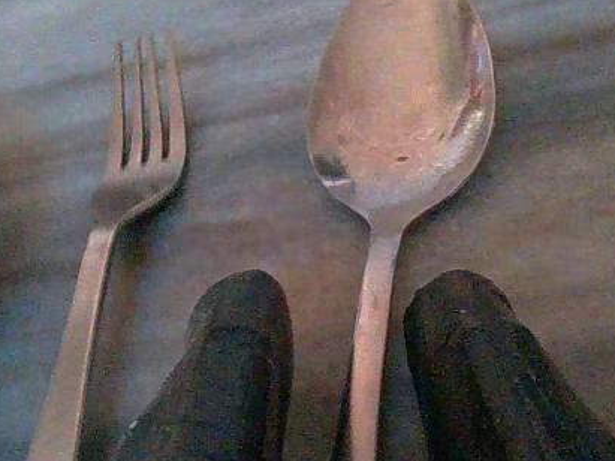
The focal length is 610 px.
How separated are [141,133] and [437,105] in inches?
2.93

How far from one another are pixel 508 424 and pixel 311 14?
0.142 metres

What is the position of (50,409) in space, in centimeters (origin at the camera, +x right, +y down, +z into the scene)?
(-4.4, 3.1, 10.1)

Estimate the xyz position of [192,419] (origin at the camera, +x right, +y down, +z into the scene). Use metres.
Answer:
(-0.012, 0.020, 0.064)

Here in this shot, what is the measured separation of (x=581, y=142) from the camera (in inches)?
4.71

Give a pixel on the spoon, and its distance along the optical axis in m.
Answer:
(400, 90), 0.129 m

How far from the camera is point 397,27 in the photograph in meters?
0.131

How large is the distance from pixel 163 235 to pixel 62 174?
0.142ft

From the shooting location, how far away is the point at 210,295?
99 millimetres

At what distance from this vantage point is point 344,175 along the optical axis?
0.418 ft

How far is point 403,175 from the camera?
0.125 meters

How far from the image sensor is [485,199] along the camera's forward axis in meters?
0.116

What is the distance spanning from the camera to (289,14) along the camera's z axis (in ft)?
0.596

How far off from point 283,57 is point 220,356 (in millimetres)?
110

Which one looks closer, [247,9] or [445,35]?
[445,35]

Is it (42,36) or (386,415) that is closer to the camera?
(386,415)

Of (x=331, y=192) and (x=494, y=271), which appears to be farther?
(x=331, y=192)

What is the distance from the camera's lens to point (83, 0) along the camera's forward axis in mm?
229
